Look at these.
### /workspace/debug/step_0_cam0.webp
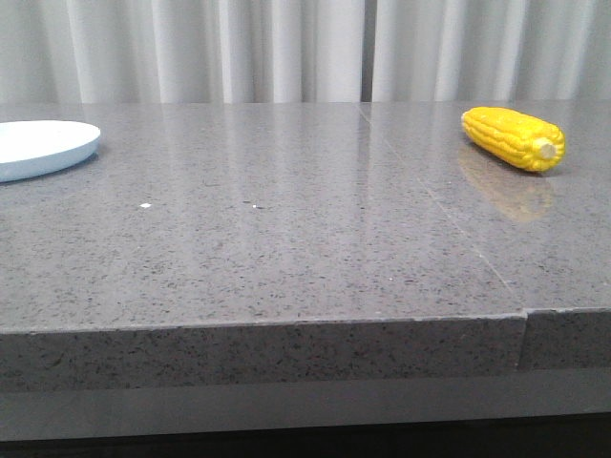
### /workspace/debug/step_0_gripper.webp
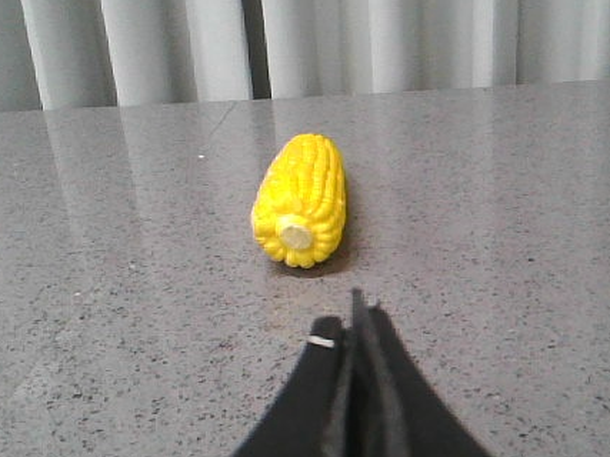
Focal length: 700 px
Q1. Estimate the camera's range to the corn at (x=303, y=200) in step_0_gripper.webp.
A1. Around 369 mm

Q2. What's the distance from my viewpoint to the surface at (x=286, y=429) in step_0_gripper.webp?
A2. Around 81 mm

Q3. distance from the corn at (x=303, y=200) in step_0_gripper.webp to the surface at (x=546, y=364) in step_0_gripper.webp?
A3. Around 145 mm

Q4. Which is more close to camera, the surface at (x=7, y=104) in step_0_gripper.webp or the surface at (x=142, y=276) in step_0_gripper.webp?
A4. The surface at (x=142, y=276) in step_0_gripper.webp

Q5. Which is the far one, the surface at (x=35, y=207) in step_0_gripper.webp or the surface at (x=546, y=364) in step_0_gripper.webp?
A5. The surface at (x=35, y=207) in step_0_gripper.webp

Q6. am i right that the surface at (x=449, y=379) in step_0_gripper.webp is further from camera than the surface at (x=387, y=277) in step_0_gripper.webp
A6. No

